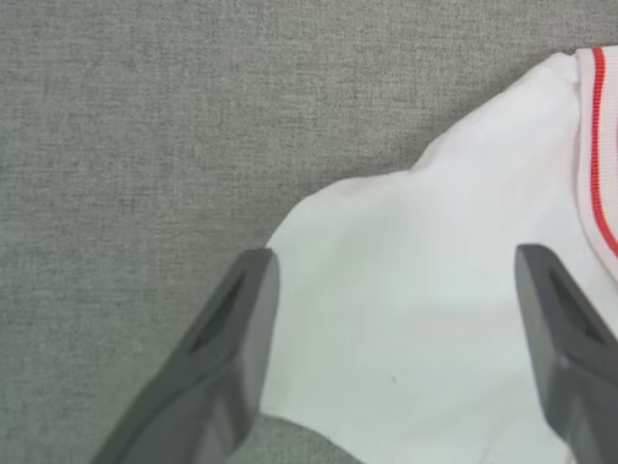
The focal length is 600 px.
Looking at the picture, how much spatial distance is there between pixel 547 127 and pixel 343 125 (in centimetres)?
6.6

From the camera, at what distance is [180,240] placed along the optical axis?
188 mm

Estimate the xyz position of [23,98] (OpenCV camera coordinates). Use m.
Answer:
(-0.087, -0.042, 0.196)

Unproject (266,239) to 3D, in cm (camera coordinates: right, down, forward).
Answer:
(-1.3, 0.2, 18.8)

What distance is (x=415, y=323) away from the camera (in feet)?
0.581

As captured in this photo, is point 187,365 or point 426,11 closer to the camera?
point 187,365

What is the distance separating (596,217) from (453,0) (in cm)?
9.0

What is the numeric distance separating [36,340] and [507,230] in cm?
14.0

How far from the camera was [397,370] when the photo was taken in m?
0.179

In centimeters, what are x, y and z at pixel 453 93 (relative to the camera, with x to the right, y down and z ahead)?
(4.8, -4.6, 19.4)

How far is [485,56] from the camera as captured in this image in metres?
0.196

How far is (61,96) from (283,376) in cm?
11.0

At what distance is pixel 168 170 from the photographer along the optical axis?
191 mm

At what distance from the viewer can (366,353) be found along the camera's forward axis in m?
0.179

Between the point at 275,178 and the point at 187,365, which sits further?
the point at 275,178

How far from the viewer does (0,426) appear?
0.604 ft

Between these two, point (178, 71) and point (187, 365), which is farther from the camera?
point (178, 71)

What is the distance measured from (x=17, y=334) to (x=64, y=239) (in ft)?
0.094

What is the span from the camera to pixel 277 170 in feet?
0.625

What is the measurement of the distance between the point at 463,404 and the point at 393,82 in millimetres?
104

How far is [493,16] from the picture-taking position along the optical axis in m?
0.199
